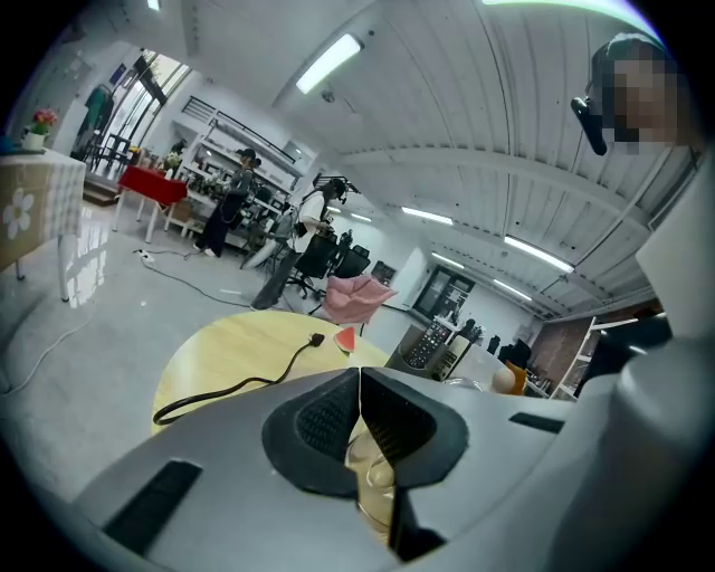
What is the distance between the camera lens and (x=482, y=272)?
4079mm

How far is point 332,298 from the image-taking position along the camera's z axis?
189.6cm

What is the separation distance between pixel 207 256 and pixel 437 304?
5.273m

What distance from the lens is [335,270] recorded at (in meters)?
3.055

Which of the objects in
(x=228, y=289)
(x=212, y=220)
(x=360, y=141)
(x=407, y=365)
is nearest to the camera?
(x=407, y=365)

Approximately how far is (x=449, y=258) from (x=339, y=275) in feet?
11.385

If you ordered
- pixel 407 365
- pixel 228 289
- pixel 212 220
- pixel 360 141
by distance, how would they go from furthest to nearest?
pixel 360 141
pixel 212 220
pixel 228 289
pixel 407 365

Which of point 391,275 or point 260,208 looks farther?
point 391,275

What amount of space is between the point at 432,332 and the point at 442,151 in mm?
2544

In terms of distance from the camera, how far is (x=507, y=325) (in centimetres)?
353.9

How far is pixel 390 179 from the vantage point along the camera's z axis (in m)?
3.313

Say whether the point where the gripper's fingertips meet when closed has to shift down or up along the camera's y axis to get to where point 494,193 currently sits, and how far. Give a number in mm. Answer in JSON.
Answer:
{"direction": "up", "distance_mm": 1428}

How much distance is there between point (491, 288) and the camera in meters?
3.961

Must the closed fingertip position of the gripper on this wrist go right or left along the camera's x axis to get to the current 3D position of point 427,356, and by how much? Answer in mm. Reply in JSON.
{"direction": "right", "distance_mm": 154}

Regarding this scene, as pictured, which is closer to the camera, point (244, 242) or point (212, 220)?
point (212, 220)

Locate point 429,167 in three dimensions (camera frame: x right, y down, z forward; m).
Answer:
(1.163, -1.938, 2.307)

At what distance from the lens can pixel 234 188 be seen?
5.831 feet

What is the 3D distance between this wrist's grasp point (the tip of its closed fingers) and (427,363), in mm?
348

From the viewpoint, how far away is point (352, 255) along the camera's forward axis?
3.048m

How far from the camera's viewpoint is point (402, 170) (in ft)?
9.169

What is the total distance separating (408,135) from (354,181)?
217.0cm

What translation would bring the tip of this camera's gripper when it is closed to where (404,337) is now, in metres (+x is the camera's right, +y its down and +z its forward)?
(0.110, 0.080, 0.297)

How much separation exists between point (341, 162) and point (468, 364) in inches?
172.35

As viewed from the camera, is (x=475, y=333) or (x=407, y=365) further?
(x=475, y=333)

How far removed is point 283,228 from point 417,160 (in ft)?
6.917

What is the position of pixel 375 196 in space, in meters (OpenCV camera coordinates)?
(0.490, -2.495, 4.375)

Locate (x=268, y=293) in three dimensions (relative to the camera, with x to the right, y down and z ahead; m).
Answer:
(-0.949, 0.085, 1.662)
